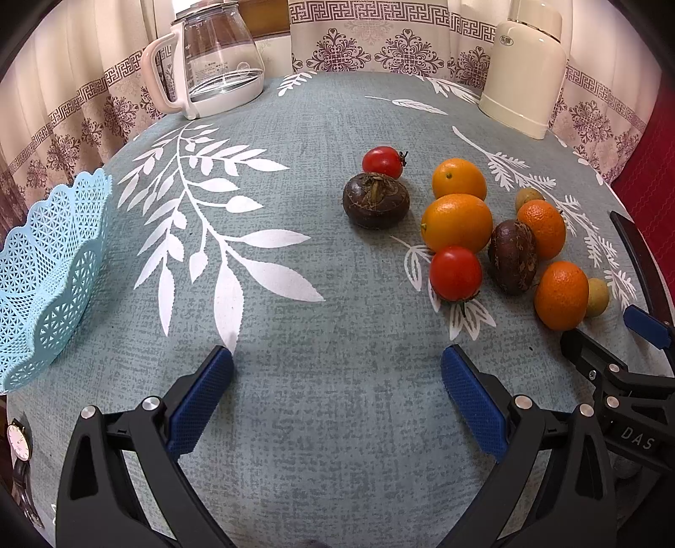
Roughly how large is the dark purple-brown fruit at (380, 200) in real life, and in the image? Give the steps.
Actual span ≈ 4.0 cm
Endpoints: (342, 200), (409, 200)
Span in pixels = 409 - 342 = 67 px
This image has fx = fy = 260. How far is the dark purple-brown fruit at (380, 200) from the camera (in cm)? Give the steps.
Depth = focal length · actual span / span in pixels = 260 · 4.0 / 67 = 15.5 cm
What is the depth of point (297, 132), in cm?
23.3
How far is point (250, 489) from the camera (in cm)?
7.5
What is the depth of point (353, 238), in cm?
15.2
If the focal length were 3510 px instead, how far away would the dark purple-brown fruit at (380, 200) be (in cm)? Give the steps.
Depth = focal length · actual span / span in pixels = 3510 · 4.0 / 67 = 209.6 cm
